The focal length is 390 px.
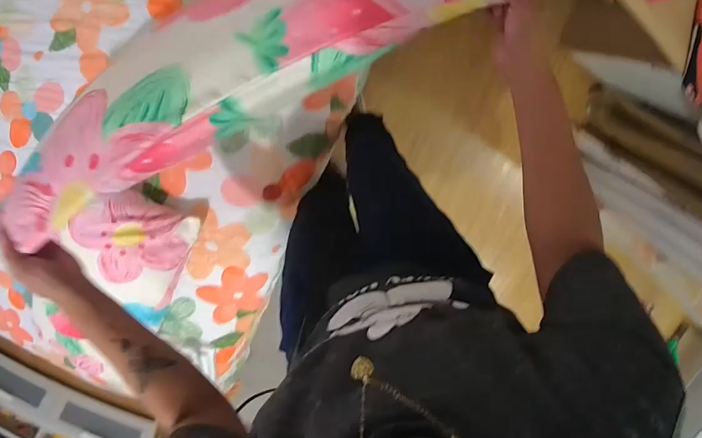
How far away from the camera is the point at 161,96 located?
31.3 centimetres

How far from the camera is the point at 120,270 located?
0.697 meters

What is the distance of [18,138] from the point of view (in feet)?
2.162

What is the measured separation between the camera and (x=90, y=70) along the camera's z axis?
0.636 m

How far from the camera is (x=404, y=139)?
51.59 inches

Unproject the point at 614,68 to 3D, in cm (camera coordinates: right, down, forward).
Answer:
(96.5, -53.1, 107.3)

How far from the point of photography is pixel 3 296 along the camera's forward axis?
2.723ft

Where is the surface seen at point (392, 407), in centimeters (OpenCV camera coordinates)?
(2.6, 10.8, 20.2)

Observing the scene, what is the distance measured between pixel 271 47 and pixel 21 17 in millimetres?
760

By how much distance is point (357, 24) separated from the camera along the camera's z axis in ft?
1.033

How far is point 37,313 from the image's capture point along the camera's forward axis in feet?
2.634

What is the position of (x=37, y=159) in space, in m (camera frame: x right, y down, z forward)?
(-0.345, -0.067, 0.319)

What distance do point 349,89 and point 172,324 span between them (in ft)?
2.363

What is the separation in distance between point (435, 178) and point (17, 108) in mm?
1326

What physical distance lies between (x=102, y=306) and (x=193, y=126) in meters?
0.229

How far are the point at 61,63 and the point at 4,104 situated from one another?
0.211 metres

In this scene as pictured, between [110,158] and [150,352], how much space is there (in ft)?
0.710

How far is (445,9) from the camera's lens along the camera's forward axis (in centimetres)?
31.1
